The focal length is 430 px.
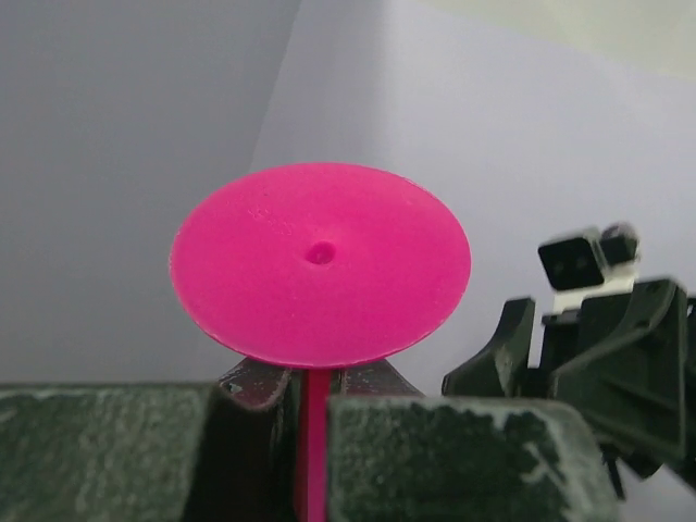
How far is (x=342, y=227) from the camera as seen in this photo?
11.2 cm

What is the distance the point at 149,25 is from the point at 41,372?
0.516 meters

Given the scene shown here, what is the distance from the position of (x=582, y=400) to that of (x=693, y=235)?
59.8 centimetres

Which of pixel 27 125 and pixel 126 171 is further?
pixel 126 171

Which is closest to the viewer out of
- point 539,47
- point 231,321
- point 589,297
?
point 231,321

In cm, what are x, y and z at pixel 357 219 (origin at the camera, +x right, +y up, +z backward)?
(0.3, 1.2, -11.4)

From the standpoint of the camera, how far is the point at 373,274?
10.2cm

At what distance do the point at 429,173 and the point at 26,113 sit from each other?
56.0cm

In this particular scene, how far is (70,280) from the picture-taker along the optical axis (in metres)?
0.602

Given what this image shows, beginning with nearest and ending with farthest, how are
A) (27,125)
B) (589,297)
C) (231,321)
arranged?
1. (231,321)
2. (589,297)
3. (27,125)

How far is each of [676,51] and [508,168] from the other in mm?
286

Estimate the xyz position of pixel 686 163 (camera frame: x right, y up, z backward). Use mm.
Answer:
(499, 147, -618)

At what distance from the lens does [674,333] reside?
23.3 cm

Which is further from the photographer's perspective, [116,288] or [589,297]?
[116,288]

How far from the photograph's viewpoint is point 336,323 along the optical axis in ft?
0.308

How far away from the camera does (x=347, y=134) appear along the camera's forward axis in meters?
0.767

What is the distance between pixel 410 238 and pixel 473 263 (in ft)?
2.096

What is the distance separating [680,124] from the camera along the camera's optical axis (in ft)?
2.024

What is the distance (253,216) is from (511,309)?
258mm

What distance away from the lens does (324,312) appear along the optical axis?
0.313ft

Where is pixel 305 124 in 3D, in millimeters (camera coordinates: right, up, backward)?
(-78, 260, -791)

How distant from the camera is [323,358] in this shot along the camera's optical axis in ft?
0.292

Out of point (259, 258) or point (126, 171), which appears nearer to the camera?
point (259, 258)
